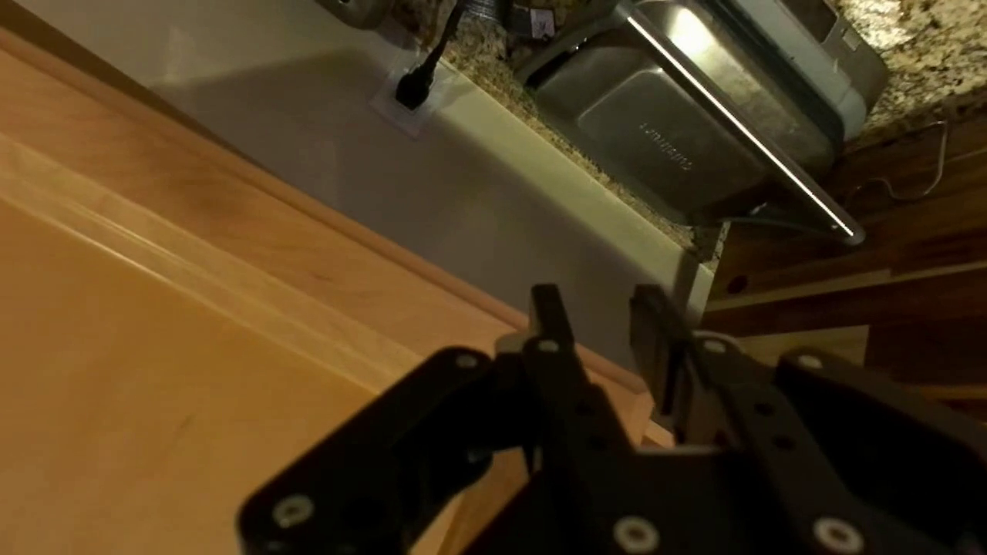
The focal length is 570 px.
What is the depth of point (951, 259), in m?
0.526
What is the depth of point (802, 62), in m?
0.549
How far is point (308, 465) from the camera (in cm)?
8.9
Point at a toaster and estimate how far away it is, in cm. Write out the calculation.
Location: (697, 155)
Opposite edges: (651, 204), (773, 46)
Apparent span = sqrt((773 - 651)**2 + (204 - 46)**2) = 200 px
Physical span ~ 23.2 cm
Depth = focal length * physical span / apparent span = 570 * 23.2 / 200 = 66.1 cm
